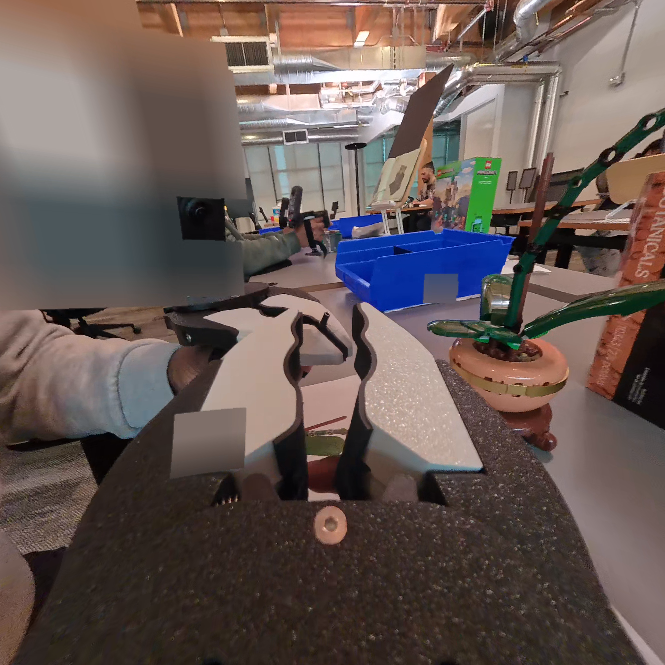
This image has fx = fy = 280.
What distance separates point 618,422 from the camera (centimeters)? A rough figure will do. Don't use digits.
twenty-four centimetres
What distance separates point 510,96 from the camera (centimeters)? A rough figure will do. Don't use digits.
four hundred forty-nine centimetres
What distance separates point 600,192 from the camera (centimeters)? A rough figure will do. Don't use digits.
three hundred thirty-seven centimetres
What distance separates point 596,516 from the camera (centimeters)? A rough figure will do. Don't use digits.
seventeen centimetres
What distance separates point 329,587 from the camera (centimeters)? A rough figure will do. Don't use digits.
four centimetres
